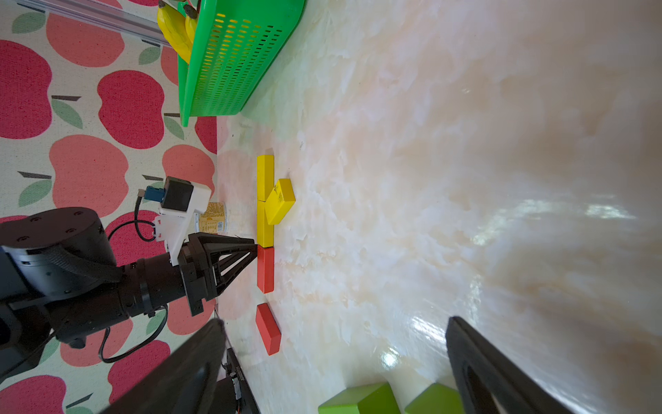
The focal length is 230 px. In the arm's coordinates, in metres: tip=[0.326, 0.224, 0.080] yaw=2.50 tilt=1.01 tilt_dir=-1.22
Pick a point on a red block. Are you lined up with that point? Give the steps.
Red block: pixel (265, 321)
Spot straight below the gripper: (429, 295)
Offset right in the picture ≈ -0.247 m
Offset up in the picture ≈ -0.106 m
Picture right, in the arm's axes = (cos(yaw), sin(yaw)) = (cos(2.50), sin(2.50)) = (-0.801, 0.598)
Picture up, in the arm's axes = (-sin(yaw), cos(yaw)) = (-0.598, -0.801)
Move = offset right × picture right + offset up × picture up = -0.247 × (-0.801, 0.598) + (-0.106) × (-0.598, -0.801) = (0.261, -0.063) m
New position = tip + move = (0.326, 0.224) + (0.261, -0.063) = (0.587, 0.161) m
Length of the move = √(0.261² + (-0.063)²) = 0.268 m
Lined up (within 0.02 m)? 0.268 ≥ 0.02, so no
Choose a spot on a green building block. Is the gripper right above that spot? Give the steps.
Green building block: pixel (369, 398)
Spot straight below the gripper: (429, 295)
Offset right in the picture ≈ -0.032 m
Offset up in the picture ≈ -0.069 m
Picture right, in the arm's axes = (cos(yaw), sin(yaw)) = (cos(2.50), sin(2.50)) = (-0.801, 0.598)
Picture up, in the arm's axes = (-sin(yaw), cos(yaw)) = (-0.598, -0.801)
Move = offset right × picture right + offset up × picture up = -0.032 × (-0.801, 0.598) + (-0.069) × (-0.598, -0.801) = (0.067, 0.036) m
New position = tip + move = (0.326, 0.224) + (0.067, 0.036) = (0.393, 0.260) m
Length of the move = √(0.067² + 0.036²) = 0.076 m
Lined up (within 0.02 m)? 0.076 ≥ 0.02, so no
